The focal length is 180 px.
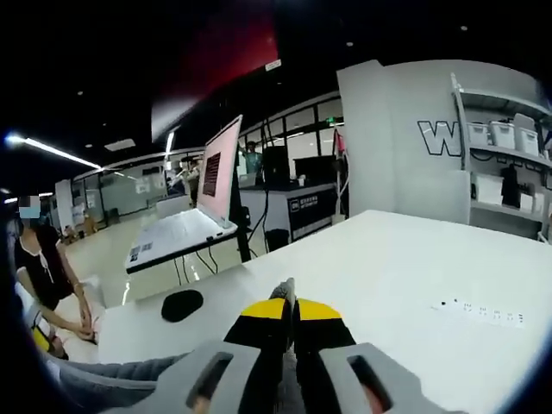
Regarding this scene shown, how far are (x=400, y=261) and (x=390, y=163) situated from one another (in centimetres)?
221.8

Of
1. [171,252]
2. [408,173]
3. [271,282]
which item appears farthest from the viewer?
[408,173]

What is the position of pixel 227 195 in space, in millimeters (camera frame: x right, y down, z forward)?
(-125, -42, 372)

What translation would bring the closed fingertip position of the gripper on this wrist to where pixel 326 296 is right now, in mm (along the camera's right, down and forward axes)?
(66, 100, 192)

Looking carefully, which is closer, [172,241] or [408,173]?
[172,241]

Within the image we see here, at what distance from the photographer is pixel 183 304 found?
0.29 m

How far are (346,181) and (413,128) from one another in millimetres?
1279

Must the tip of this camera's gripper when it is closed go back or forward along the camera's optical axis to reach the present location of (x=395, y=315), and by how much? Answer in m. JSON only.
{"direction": "forward", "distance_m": 0.104}

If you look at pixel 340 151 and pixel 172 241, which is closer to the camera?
pixel 172 241

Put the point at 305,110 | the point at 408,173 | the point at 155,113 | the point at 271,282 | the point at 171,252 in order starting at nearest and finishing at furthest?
the point at 171,252 → the point at 271,282 → the point at 155,113 → the point at 408,173 → the point at 305,110

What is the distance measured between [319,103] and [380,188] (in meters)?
2.24

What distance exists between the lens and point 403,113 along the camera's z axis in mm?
1793

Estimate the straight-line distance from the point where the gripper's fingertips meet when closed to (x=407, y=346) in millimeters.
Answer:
211

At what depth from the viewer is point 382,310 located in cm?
25.1

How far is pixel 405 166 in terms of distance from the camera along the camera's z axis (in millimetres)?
1995

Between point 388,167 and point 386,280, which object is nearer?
point 386,280

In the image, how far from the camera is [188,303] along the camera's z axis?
295 millimetres

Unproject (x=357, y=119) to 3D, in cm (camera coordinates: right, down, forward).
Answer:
(103.8, -139.8, 224.9)

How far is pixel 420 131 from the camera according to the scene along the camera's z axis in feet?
5.63

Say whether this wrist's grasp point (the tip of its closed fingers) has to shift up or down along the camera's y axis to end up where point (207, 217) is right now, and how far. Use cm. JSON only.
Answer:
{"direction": "up", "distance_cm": 4.8}

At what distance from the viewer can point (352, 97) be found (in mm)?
2187

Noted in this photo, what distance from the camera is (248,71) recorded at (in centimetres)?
24.4

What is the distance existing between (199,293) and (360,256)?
406 millimetres

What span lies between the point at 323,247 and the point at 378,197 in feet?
7.06

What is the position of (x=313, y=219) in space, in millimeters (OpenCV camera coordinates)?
(352, 56, 2335)

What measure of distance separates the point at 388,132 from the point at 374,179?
2.337 feet

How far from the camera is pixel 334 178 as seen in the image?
2.54 m
